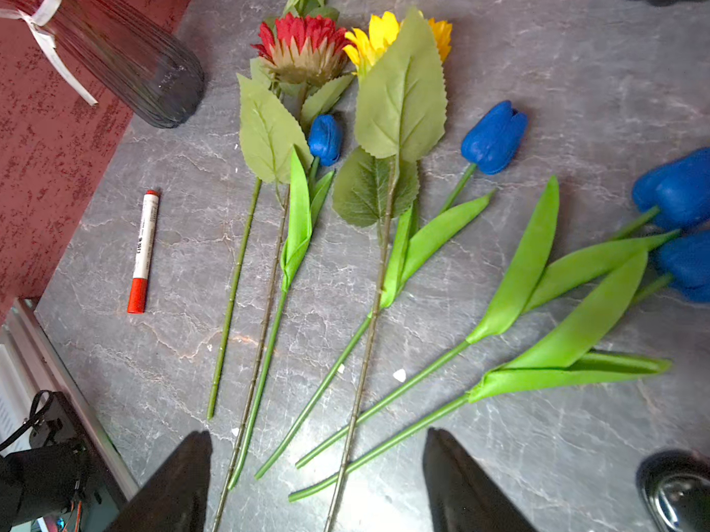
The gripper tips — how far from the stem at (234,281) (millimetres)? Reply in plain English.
The distance separating the stem at (234,281) from the fingertips is 269 millimetres.

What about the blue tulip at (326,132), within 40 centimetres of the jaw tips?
Yep

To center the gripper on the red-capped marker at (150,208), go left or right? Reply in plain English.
Aligning the TCP with the red-capped marker at (150,208) requires a shift to the left.

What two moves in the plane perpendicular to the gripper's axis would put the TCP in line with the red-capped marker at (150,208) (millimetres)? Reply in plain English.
In the end effector's frame, pointing the fingers straight at the red-capped marker at (150,208) calls for a shift of 204 millimetres left and 53 millimetres down.

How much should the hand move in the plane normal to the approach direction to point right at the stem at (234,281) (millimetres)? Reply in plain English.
To line the gripper up with the stem at (234,281) in its own frame, it should move 81 millimetres left and 90 millimetres down.

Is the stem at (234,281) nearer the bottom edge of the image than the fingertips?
Nope.

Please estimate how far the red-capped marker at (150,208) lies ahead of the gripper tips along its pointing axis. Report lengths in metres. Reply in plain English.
Along the tool axis, the red-capped marker at (150,208) sits beyond the tool tip by 0.342 metres.

